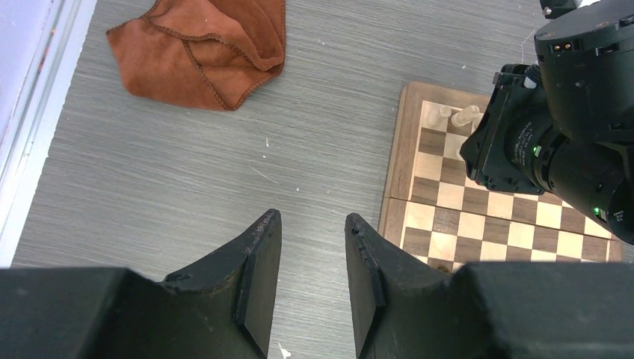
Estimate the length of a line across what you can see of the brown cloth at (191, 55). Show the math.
Real size ~ 19.9 cm
Endpoints: (114, 55), (284, 55)
Apparent size = 284 - 114 = 170 px
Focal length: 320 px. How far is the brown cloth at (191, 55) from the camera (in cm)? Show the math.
Distance from the camera = focal length * real size / apparent size = 320 * 19.9 / 170 = 37.5 cm
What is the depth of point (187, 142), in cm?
38.5
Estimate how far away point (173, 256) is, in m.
0.370
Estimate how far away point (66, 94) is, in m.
0.380
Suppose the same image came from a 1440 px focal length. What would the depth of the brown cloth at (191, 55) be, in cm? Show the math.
Distance from the camera = focal length * real size / apparent size = 1440 * 19.9 / 170 = 168.6 cm
